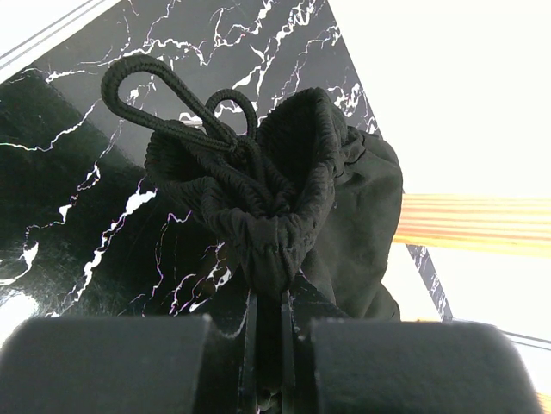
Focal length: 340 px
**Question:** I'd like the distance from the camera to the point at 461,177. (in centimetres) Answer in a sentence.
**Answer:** Judging by eye, the point at 461,177 is 61.0 cm from the camera.

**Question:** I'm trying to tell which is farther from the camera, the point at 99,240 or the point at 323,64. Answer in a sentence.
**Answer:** Of the point at 99,240 and the point at 323,64, the more remote from the camera is the point at 323,64.

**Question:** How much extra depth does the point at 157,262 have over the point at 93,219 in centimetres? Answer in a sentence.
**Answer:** The offset in depth of the point at 157,262 relative to the point at 93,219 is 3.8 cm.

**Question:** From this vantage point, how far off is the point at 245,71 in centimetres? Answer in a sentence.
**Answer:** From where the picture was taken, the point at 245,71 is about 35.4 cm away.

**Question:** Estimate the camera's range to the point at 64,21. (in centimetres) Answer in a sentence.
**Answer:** The range from the camera to the point at 64,21 is 22.6 cm.

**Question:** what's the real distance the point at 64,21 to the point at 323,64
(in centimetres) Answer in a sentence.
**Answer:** Going straight from the point at 64,21 to the point at 323,64 covers 32.7 cm.

